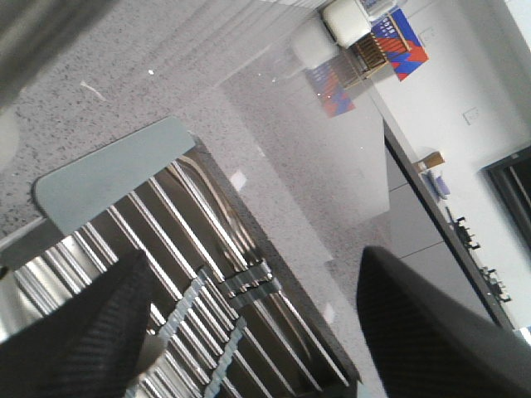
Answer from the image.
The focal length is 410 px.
Would the drying rack located at (208,249) remain out ahead of the end effector after it moves 0.1 metres forward?
Answer: Yes
For the drying rack located at (208,249), what's the left/right correction for the gripper in meters?
Answer: 0.047 metres left
